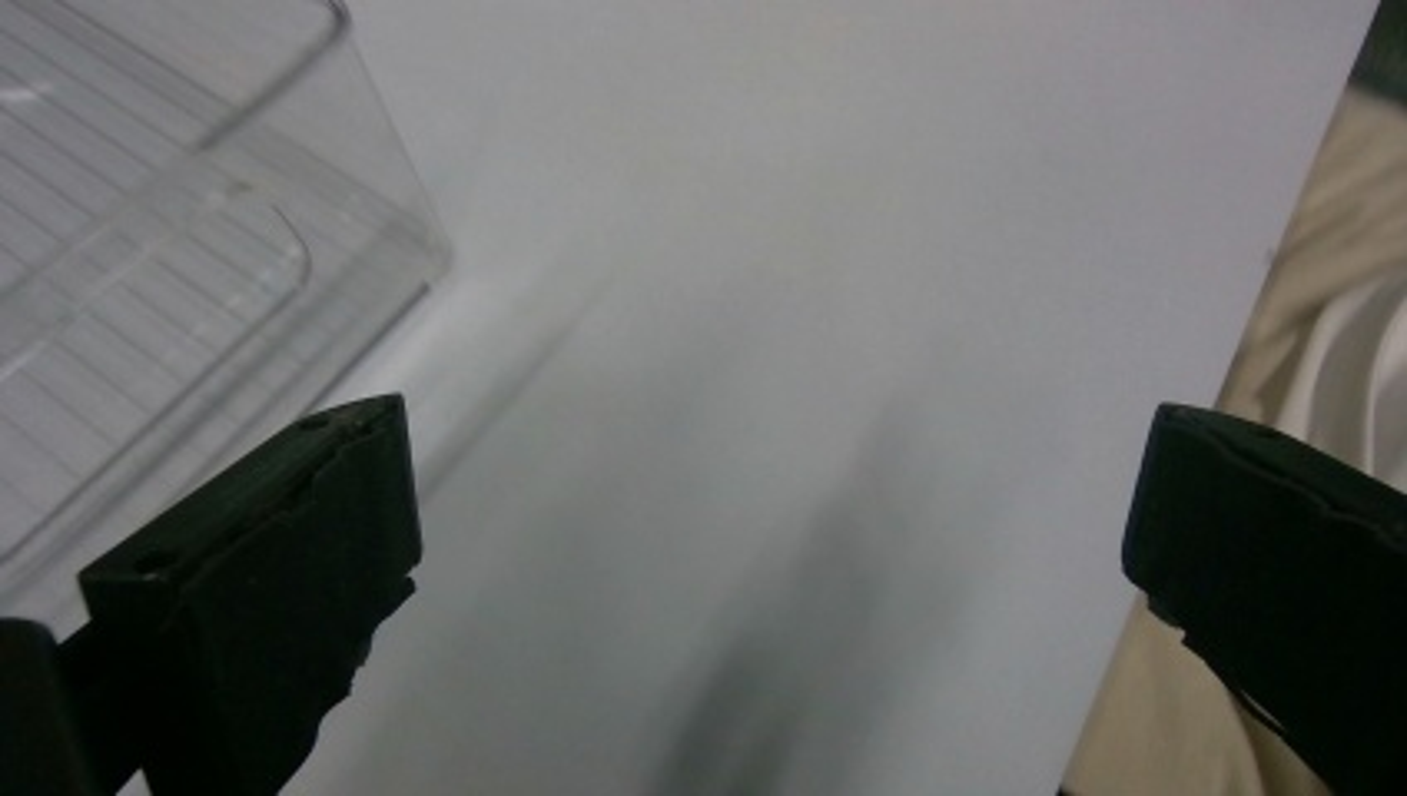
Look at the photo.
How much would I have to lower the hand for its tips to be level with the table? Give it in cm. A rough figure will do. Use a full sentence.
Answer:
To bring its tips level with the table, the hand must descend 7cm.
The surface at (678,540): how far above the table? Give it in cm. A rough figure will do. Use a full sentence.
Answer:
Relative to the table, the height of the surface at (678,540) is 0cm.
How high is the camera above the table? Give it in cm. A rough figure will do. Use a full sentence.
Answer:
The lens's height over the table is 17cm.
